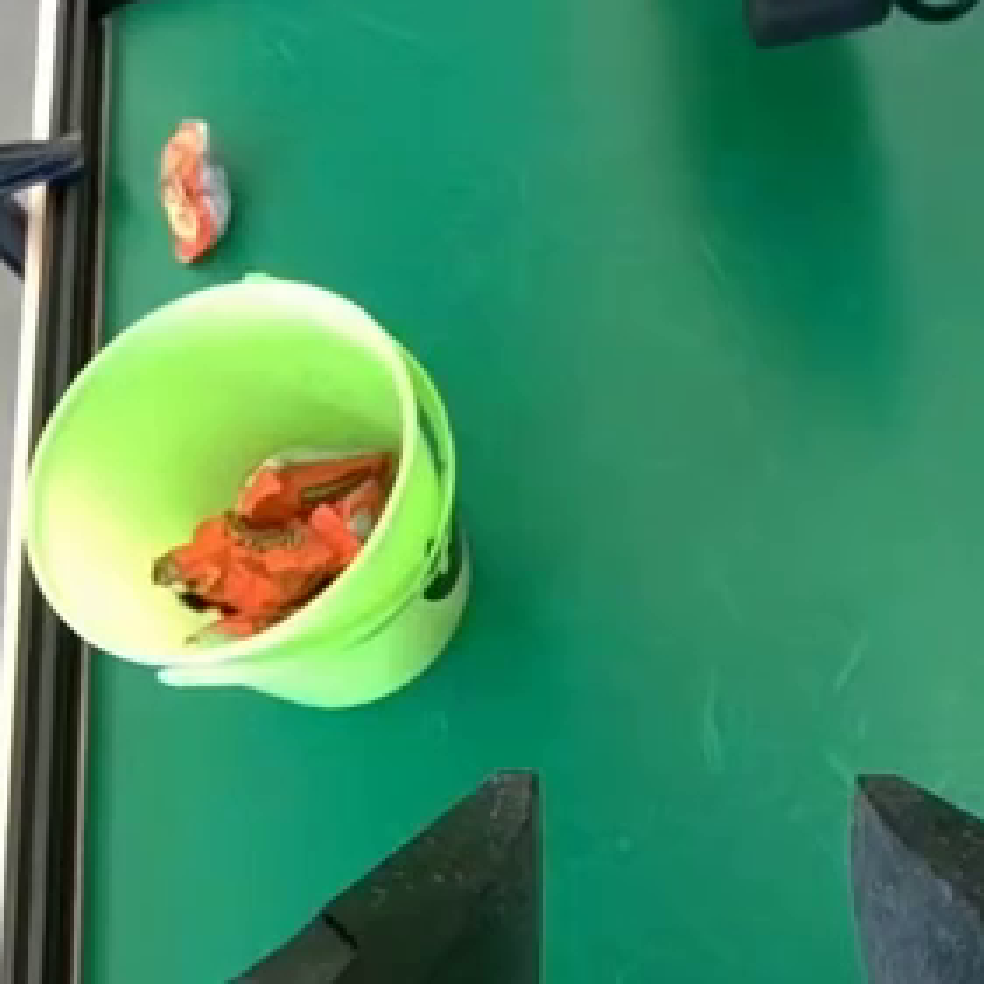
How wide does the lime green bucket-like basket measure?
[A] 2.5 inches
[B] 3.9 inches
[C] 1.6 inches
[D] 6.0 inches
[D]
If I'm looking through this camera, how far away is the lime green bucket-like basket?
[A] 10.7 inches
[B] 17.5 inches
[B]
